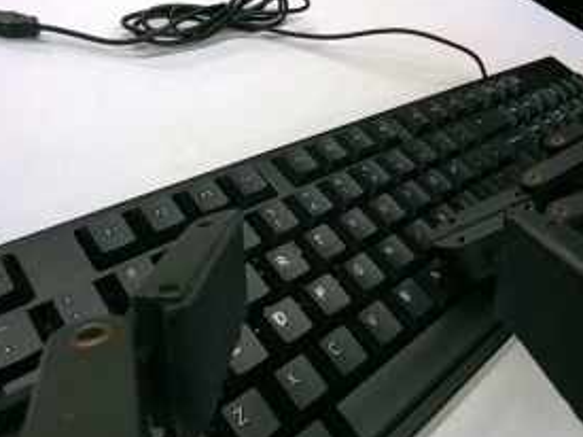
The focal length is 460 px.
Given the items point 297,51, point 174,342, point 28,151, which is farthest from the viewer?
point 297,51

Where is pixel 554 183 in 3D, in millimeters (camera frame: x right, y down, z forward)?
(107, -14, 176)

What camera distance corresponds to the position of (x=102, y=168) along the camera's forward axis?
0.703 ft

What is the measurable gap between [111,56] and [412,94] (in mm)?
192

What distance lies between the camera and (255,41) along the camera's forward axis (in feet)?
1.036

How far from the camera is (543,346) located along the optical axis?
0.083m

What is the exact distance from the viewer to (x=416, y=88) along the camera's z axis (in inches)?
12.60

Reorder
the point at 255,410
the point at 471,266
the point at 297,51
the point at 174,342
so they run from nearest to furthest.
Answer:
the point at 174,342 < the point at 255,410 < the point at 471,266 < the point at 297,51

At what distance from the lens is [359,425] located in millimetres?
143

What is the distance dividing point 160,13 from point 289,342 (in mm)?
232

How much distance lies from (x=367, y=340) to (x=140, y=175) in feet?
0.414

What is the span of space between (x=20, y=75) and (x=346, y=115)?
17.4 cm

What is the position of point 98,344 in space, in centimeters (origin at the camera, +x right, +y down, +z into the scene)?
(-2.7, 1.8, 6.7)

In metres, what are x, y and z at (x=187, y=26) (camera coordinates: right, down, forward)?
(-0.065, -0.121, 0.296)

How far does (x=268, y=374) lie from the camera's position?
0.497 feet

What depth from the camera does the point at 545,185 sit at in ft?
0.576

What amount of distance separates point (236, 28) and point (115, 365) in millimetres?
292

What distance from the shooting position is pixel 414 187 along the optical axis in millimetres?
216

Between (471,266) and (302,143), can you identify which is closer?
(471,266)

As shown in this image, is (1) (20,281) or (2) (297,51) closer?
(1) (20,281)

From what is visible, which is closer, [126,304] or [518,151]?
[126,304]

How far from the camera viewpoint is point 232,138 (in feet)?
0.804

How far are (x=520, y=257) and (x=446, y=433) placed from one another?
0.340 ft
